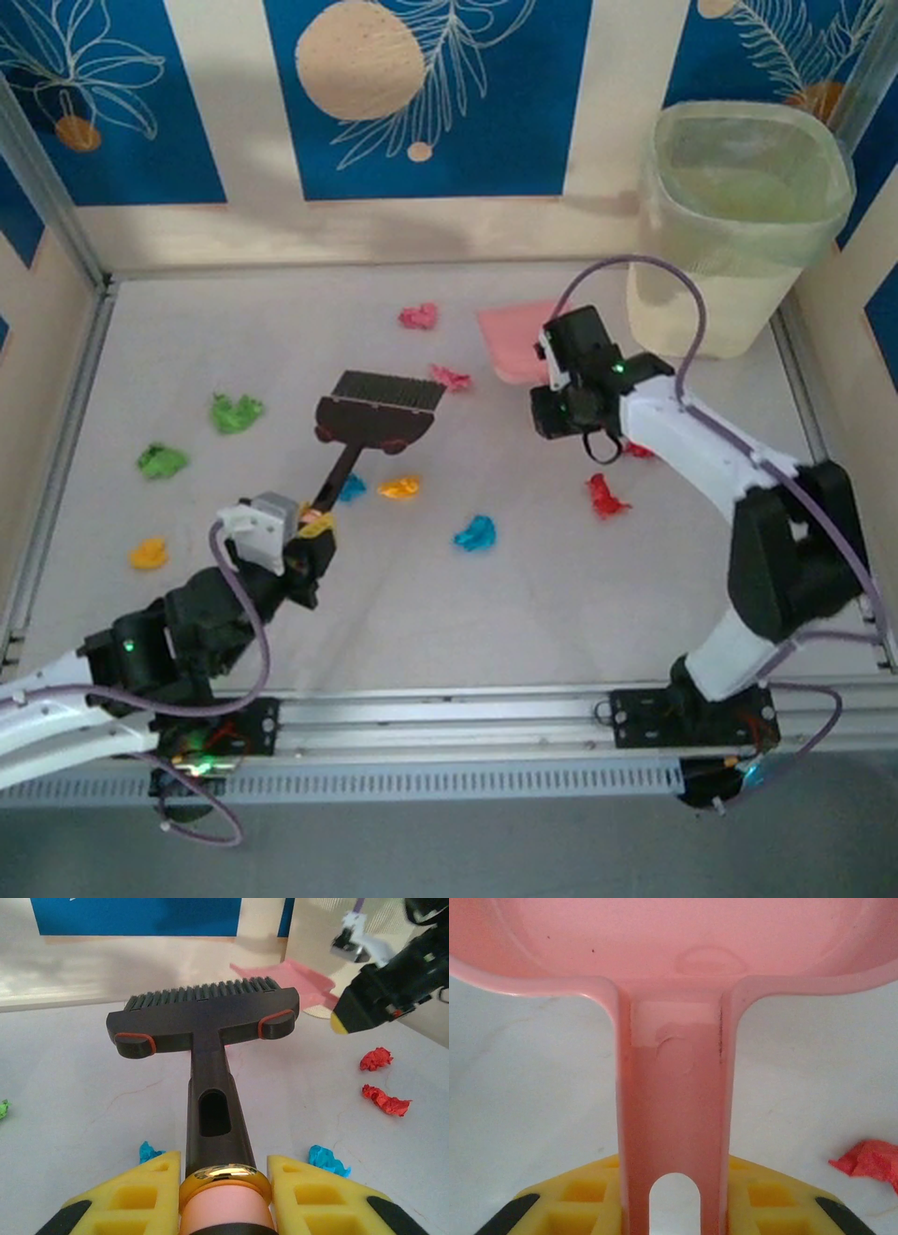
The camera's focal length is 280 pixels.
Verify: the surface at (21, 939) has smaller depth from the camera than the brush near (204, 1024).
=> no
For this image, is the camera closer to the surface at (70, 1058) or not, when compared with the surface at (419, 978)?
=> no
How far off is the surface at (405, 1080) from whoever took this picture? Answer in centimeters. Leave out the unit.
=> 49.9
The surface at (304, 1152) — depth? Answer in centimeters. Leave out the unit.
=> 34.7
